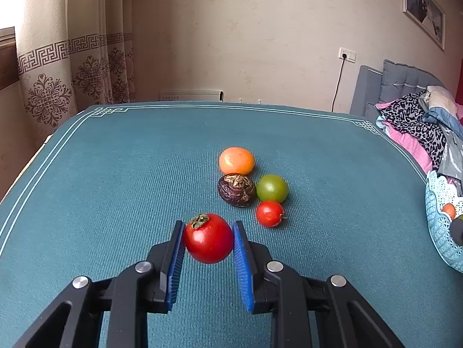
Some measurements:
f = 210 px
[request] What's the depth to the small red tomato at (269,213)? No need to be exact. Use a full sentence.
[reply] From the lens, the small red tomato at (269,213) is about 19 cm away.
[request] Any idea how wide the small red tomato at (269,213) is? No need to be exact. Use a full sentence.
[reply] The width across the small red tomato at (269,213) works out to 3 cm.
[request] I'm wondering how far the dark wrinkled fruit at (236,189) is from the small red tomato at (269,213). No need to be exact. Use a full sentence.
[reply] Between the small red tomato at (269,213) and the dark wrinkled fruit at (236,189), the distance is 4 cm.
